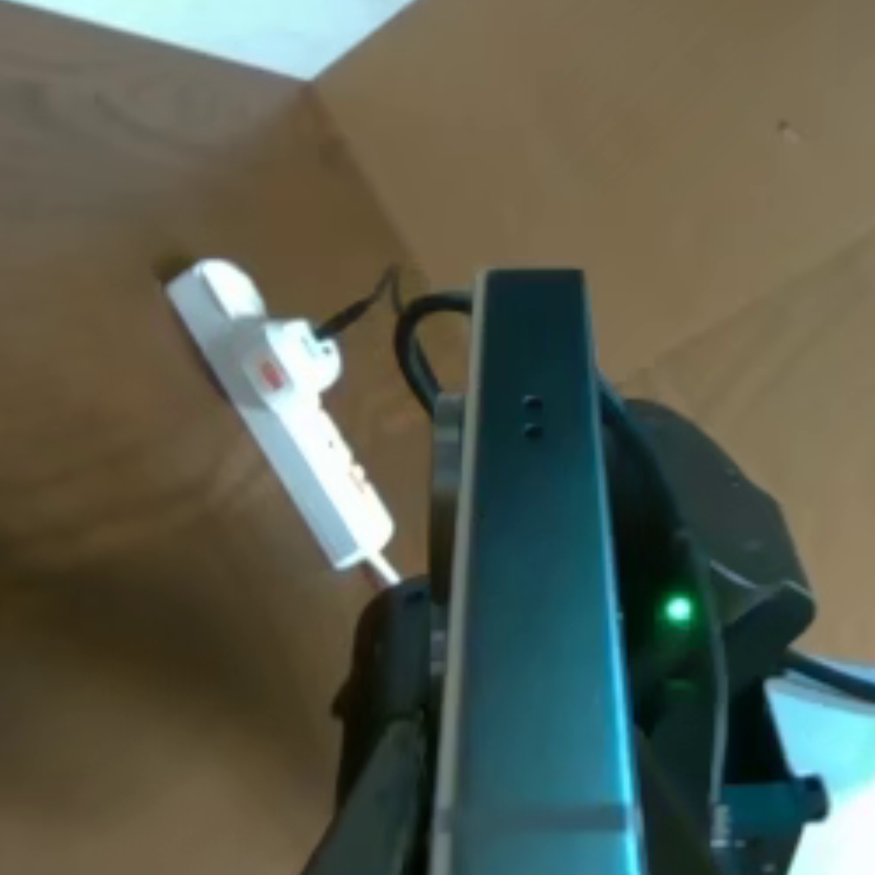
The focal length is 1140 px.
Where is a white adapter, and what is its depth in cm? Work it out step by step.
Position in the image: (274, 362)
Edges: (211, 259), (388, 540)
Size in the image = √((388 − 211)² + (540 − 259)²) = 332 px
Actual size ≈ 21.0 cm
Depth = focal length × actual size ÷ size in the image = 1140 × 21.0 ÷ 332 = 72.1 cm
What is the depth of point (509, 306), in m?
0.11
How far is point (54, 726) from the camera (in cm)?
45.9
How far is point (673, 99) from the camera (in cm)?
104.5
